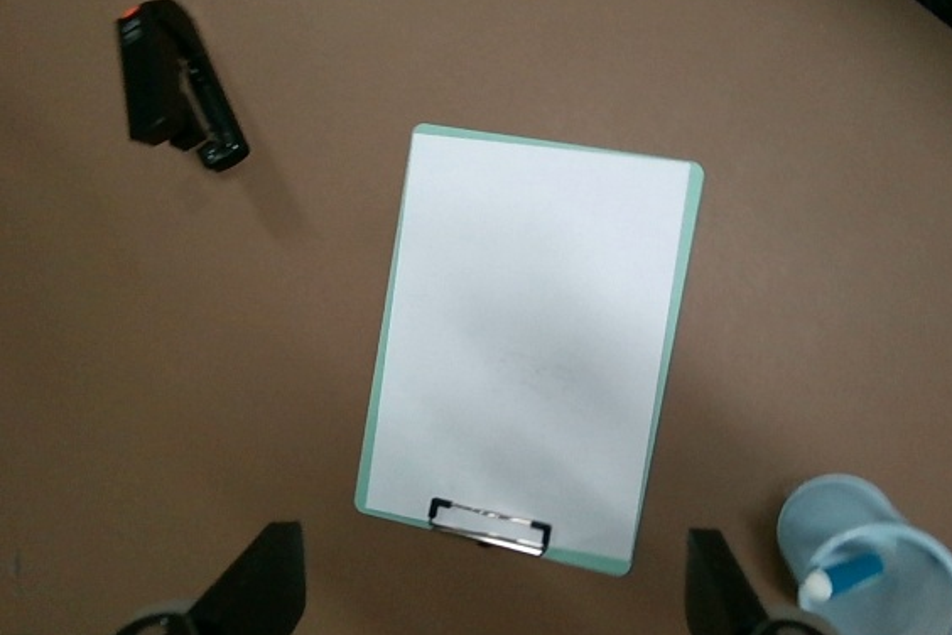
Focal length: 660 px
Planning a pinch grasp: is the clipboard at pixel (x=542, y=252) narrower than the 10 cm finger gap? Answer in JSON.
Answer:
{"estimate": false}
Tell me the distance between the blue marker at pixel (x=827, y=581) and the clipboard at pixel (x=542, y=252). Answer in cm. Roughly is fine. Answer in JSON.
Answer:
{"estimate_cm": 28}
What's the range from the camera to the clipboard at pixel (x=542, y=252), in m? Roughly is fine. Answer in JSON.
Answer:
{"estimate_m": 0.49}
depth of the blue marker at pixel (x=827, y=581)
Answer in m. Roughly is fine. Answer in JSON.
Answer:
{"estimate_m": 0.36}
